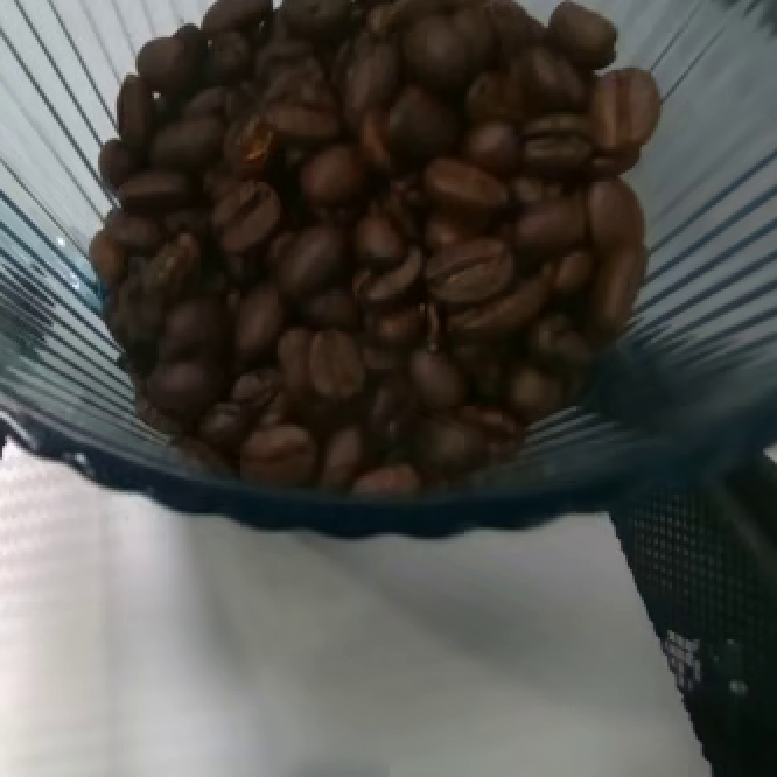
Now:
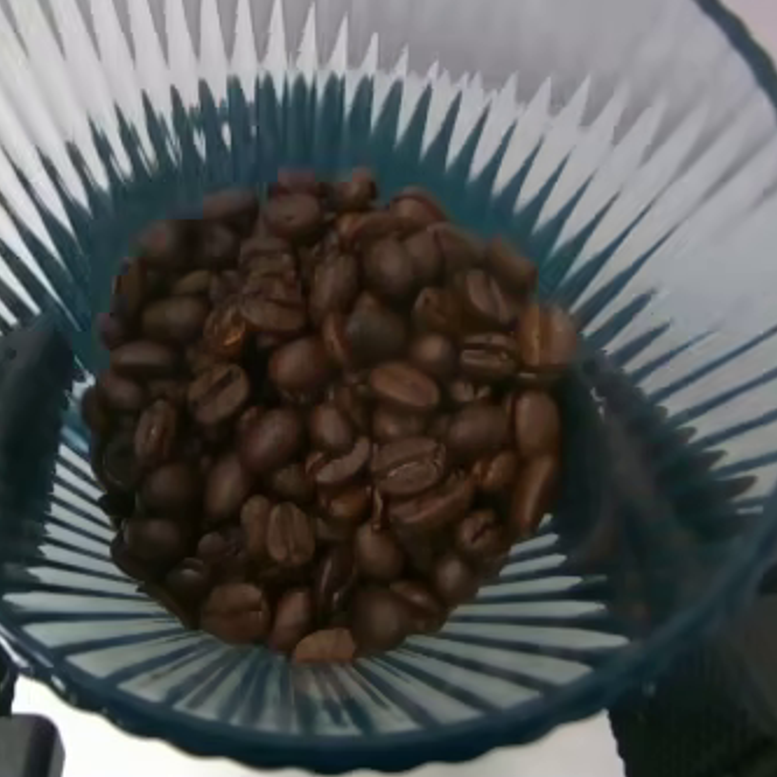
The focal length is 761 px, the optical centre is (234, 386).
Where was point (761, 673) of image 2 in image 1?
on the gripper
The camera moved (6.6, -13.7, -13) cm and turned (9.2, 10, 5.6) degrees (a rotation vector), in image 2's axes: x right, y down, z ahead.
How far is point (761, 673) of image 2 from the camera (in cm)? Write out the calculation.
Match in image 1: it moves with the camera, so can't triangulate
Depth by eye ≈ 7.8 cm
